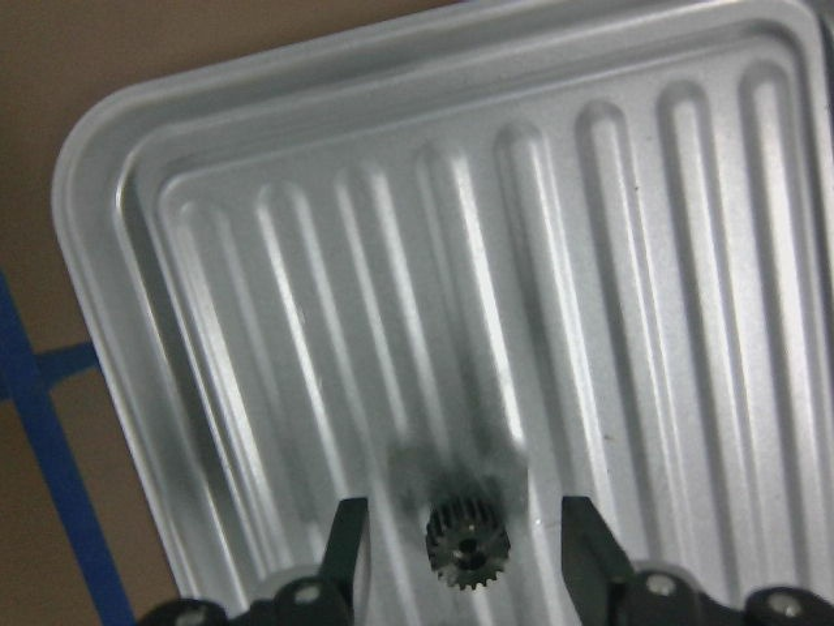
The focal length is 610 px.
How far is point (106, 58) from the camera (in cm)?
14.5
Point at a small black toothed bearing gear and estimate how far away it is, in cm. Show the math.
Pixel: (467, 541)
Edges: (426, 543), (508, 543)
Span in the image = 508 − 426 = 82 px
Physical span ≈ 2.1 cm
Depth = focal length × physical span / span in the image = 610 × 2.1 / 82 = 15.6 cm
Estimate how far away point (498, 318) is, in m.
0.158
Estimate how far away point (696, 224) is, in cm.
15.4
